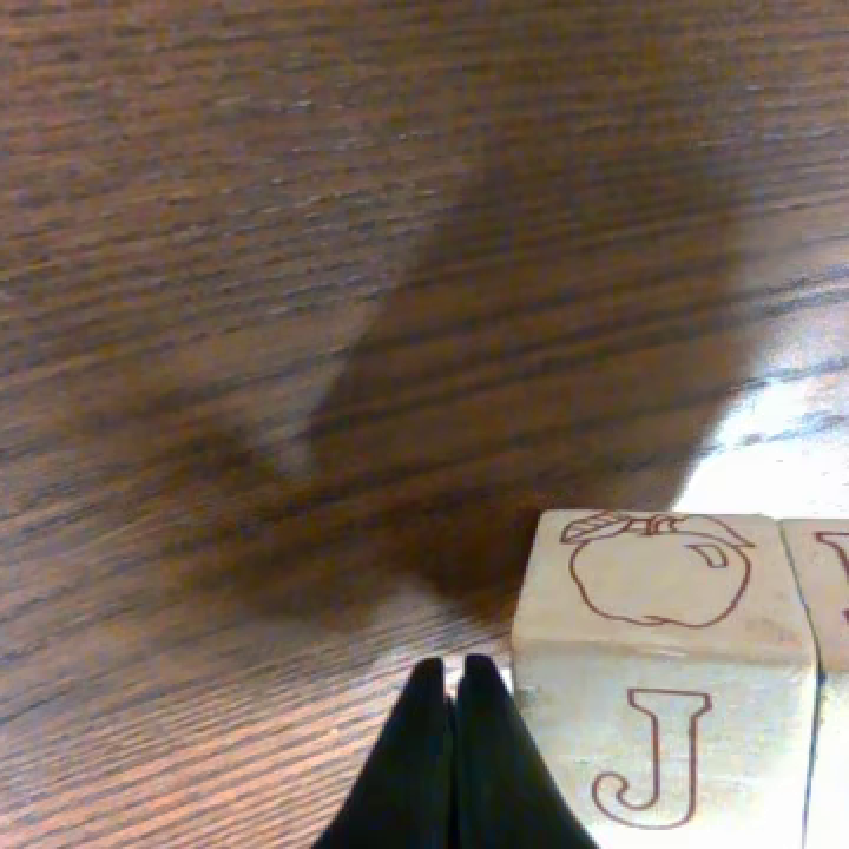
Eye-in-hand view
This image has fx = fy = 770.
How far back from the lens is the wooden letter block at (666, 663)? Roughly 79 millimetres
